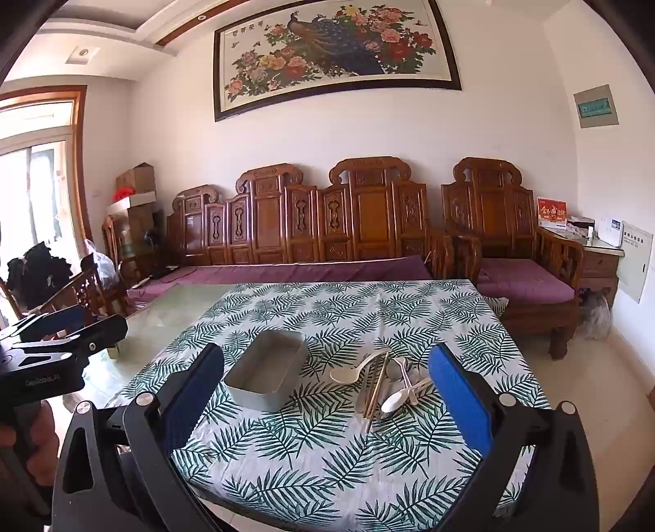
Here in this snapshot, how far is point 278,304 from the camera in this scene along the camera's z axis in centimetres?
85.4

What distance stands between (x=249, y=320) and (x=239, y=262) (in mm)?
1125

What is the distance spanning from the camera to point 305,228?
1636 mm

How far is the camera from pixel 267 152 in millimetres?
1612

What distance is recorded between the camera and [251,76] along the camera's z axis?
1.387m

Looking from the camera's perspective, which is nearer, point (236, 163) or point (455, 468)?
point (455, 468)

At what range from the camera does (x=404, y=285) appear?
89.3cm

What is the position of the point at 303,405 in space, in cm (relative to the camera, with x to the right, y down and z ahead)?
(-4.3, 24.5, 43.3)

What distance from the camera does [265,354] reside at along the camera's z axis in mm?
592

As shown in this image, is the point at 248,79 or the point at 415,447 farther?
the point at 248,79

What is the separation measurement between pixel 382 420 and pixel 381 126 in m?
1.607

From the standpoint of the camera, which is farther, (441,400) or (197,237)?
(197,237)

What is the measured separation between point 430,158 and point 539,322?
1.158 metres

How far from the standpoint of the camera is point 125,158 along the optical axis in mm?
1858

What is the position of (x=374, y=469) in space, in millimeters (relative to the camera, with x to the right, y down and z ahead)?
(72, 288, 290)

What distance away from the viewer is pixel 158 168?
1827 millimetres

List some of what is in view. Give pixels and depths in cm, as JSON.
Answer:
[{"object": "grey metal box", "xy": [267, 375], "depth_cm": 52.1}, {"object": "metal spoon", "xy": [394, 368], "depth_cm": 49.3}, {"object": "leaf-patterned tablecloth", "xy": [327, 450], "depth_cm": 33.3}]

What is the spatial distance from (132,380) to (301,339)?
1.588 ft
